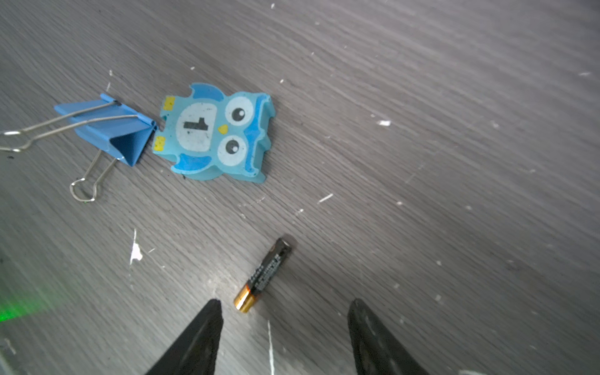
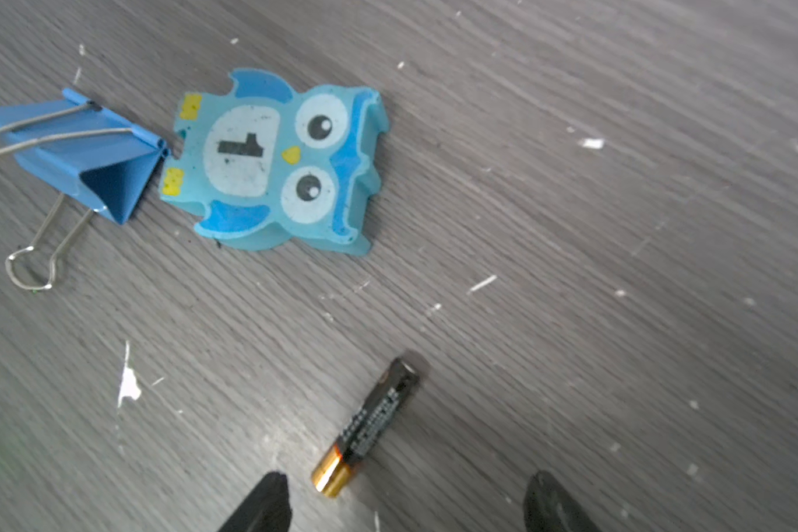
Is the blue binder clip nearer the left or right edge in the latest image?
left
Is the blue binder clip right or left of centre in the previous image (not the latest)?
left
